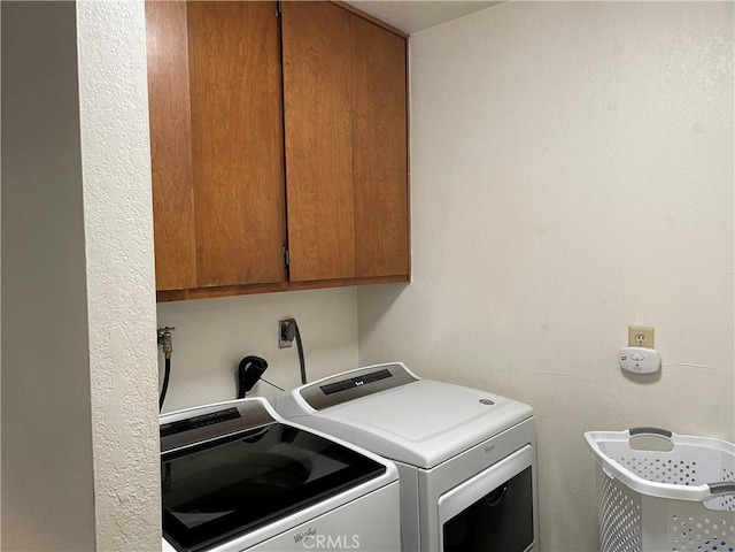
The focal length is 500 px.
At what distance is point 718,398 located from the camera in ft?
4.82

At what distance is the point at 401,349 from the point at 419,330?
5.1 inches

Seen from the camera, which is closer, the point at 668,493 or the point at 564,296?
the point at 668,493

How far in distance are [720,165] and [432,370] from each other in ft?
4.01

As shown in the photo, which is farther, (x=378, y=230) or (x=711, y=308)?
(x=378, y=230)

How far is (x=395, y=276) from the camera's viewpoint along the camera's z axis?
2059 mm

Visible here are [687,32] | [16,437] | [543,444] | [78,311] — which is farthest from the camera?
[543,444]

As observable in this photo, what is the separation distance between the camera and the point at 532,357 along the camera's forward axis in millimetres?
1815

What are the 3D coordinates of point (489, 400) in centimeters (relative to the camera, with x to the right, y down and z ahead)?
(42, 43, 174)

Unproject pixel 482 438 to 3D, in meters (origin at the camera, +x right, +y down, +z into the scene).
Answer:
(0.34, 0.48, 1.49)

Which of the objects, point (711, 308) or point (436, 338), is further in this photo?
point (436, 338)

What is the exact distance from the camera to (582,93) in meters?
1.66

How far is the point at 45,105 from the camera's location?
0.69 m

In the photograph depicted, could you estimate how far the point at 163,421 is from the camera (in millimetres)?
1469

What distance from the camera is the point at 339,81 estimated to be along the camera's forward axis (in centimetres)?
175

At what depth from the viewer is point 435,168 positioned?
2027 mm

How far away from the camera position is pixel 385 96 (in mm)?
1957

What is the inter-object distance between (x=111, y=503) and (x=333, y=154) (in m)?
1.31

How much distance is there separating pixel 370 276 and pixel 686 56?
1.21 metres

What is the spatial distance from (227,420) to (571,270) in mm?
1230

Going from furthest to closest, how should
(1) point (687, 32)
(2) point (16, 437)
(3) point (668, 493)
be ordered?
(1) point (687, 32) → (3) point (668, 493) → (2) point (16, 437)

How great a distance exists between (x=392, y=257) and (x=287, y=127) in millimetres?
683

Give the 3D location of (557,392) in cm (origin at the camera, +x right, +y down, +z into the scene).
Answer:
(67, 41, 176)
